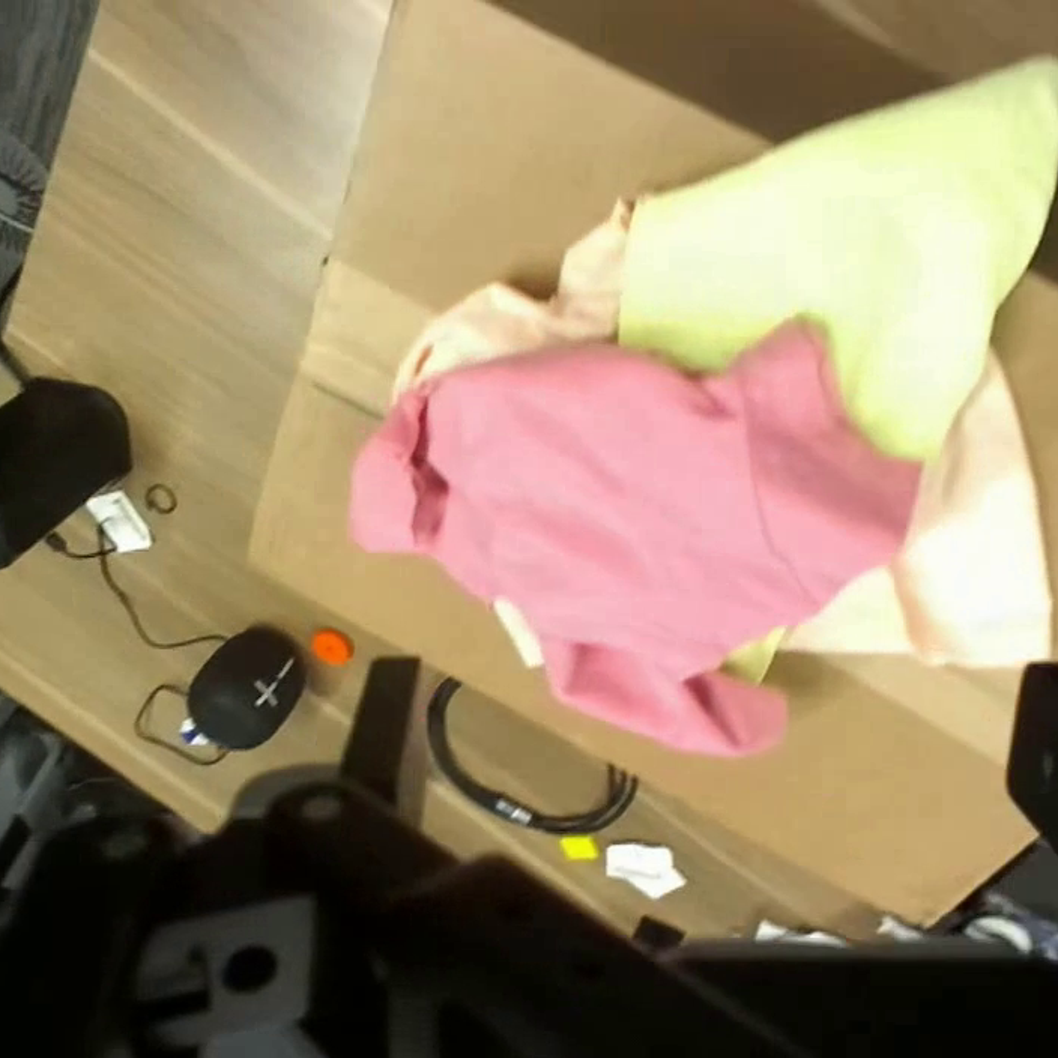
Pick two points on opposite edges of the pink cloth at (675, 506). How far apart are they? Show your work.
Actual size ≈ 18.6 cm
Opposite edges: (459, 370), (826, 602)
Apparent size = √((826 − 459)² + (602 − 370)²) = 434 px
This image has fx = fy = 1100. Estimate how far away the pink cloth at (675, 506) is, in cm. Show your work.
Depth = focal length × actual size / apparent size = 1100 × 18.6 / 434 = 47.1 cm
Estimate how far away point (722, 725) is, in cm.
54.3
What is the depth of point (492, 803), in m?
1.15
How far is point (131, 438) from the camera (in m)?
1.05
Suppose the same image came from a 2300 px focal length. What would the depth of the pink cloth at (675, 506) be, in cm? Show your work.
Depth = focal length × actual size / apparent size = 2300 × 18.6 / 434 = 98.6 cm
